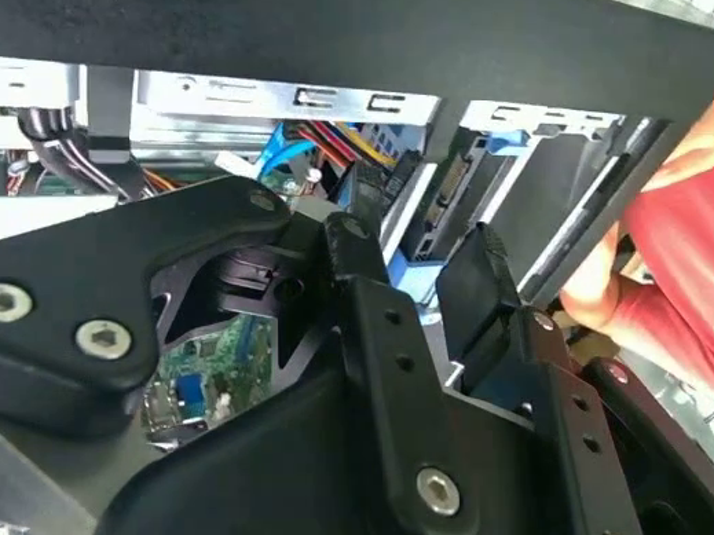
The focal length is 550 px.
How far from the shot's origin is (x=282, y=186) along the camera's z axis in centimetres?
31.3

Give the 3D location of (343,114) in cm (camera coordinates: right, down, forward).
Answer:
(-0.4, -4.2, 14.9)

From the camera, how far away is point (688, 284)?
2.390 ft

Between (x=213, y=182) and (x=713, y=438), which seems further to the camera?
(x=713, y=438)

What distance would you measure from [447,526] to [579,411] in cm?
4.0

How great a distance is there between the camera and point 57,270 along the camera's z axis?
7.5 cm

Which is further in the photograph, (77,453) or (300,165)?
(300,165)

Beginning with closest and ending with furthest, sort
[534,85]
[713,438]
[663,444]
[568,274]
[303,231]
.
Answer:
[663,444] → [303,231] → [534,85] → [568,274] → [713,438]

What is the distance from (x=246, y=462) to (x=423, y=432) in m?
0.023

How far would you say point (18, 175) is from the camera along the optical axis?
0.821ft

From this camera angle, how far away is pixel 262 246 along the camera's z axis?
11.2 cm

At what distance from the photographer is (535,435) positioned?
0.298 feet

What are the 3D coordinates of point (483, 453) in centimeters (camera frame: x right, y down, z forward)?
(1.9, 2.8, 8.3)

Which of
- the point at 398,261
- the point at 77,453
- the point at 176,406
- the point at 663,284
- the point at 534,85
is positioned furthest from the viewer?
the point at 663,284

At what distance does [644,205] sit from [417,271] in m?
0.638

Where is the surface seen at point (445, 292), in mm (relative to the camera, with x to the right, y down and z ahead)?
(25, 7, 154)

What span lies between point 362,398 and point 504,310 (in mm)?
63

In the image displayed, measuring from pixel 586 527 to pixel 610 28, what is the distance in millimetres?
147

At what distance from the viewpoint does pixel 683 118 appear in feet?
0.701

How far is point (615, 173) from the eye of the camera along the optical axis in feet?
0.768

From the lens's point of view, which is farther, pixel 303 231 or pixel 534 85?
pixel 534 85

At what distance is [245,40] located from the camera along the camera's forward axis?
11.7 cm
